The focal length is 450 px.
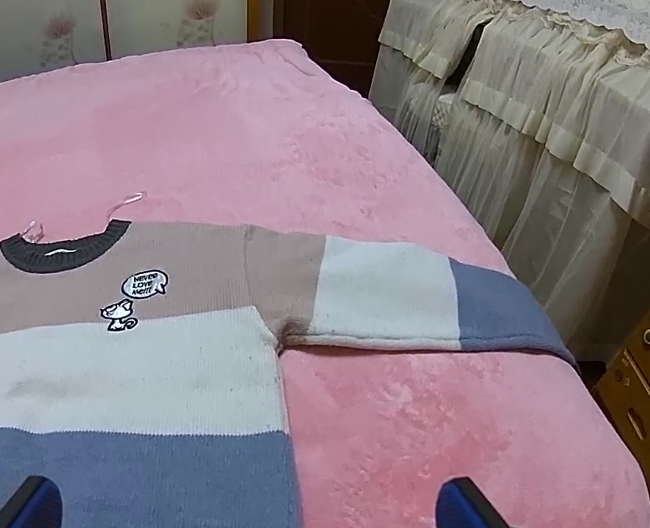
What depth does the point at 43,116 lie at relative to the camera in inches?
35.71

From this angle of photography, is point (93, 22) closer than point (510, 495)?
No

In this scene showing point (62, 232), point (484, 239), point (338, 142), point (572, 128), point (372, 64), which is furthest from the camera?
point (372, 64)

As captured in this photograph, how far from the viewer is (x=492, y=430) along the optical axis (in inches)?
13.69

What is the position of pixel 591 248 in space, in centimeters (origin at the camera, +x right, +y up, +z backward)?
(62.0, 6.4, -91.8)

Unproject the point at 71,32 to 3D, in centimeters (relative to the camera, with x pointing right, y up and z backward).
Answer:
(-118.1, 123.9, -179.6)

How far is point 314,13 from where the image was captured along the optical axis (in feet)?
8.692

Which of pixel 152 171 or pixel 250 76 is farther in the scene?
pixel 250 76

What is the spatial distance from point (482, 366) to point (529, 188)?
88.2cm

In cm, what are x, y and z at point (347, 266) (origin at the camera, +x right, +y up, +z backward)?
(2.5, -0.2, -48.5)

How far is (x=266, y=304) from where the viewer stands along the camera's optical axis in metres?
0.423

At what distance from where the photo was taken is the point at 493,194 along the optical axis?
1231mm

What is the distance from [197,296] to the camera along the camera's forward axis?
0.427 m

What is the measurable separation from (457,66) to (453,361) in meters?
1.295

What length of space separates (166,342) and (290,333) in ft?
0.368

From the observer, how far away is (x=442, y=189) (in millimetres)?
671

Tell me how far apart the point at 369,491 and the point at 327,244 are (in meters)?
0.283

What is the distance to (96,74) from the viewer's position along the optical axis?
4.009ft

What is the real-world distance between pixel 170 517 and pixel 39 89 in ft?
4.560

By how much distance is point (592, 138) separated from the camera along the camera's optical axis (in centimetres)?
88.0

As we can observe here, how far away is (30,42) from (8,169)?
1.693 metres

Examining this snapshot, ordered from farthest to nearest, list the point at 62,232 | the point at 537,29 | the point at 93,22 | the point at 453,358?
the point at 93,22 > the point at 537,29 > the point at 62,232 > the point at 453,358

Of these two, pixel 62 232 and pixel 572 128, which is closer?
pixel 62 232
